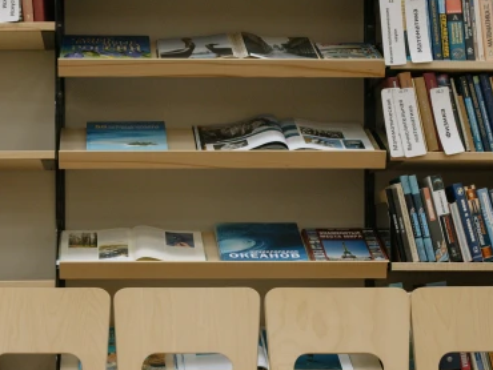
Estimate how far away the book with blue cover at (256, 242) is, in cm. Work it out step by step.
Opposite edges: (216, 242), (304, 242)
Physical size ≈ 26.6 cm
Size in pixels = 304 - 216 = 88 px
Focal length ≈ 1160 px
Distance = focal length · physical size / size in pixels = 1160 · 26.6 / 88 = 350.6 cm
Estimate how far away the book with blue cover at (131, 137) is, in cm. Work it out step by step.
Opposite edges: (86, 135), (166, 135)
Physical size ≈ 24.3 cm
Size in pixels = 166 - 86 = 80 px
Distance = focal length · physical size / size in pixels = 1160 · 24.3 / 80 = 352.4 cm
